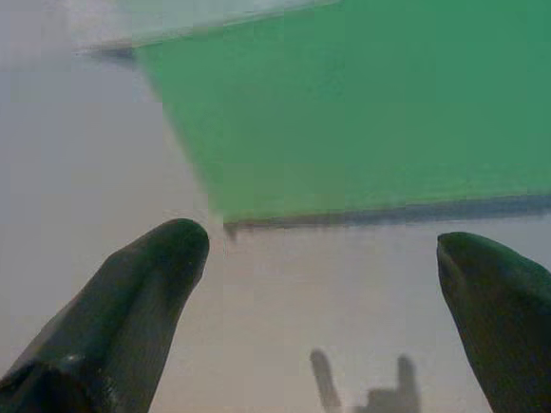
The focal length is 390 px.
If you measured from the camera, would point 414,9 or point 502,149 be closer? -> Measured from the camera, the closer of point 414,9 and point 502,149 is point 414,9.
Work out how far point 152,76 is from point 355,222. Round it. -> Straight-line distance, point 152,76 to point 355,222: 13 cm.
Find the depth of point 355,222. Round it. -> The image puts point 355,222 at a depth of 23 cm.
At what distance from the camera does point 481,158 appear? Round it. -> The distance between the camera and point 481,158 comes out to 18 cm.
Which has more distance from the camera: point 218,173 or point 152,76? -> Out of point 152,76 and point 218,173, the one further from the camera is point 218,173.
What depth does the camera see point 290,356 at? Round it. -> Point 290,356 sits 38 cm from the camera.
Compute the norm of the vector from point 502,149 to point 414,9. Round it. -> The distance separating point 502,149 and point 414,9 is roughly 8 cm.
